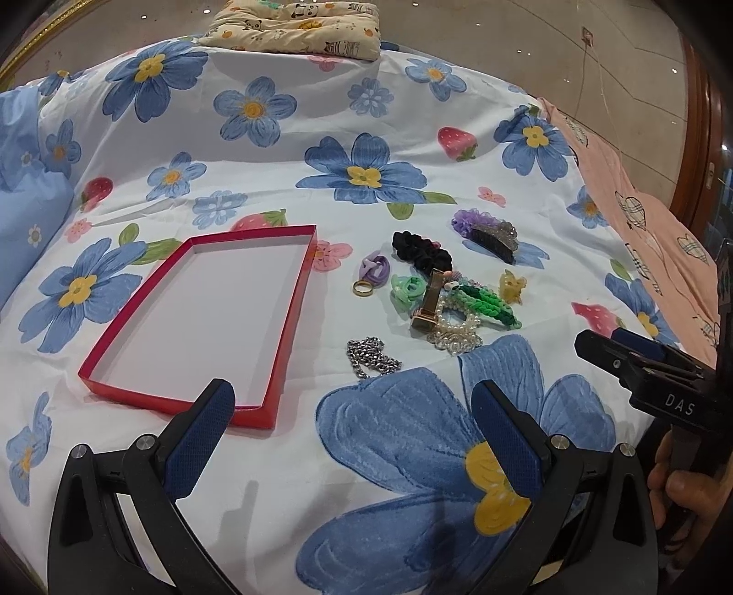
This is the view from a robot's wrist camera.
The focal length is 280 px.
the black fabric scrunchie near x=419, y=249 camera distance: 14 inches
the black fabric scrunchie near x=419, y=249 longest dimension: 3 inches
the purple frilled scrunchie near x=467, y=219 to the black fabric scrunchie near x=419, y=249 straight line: 6 inches
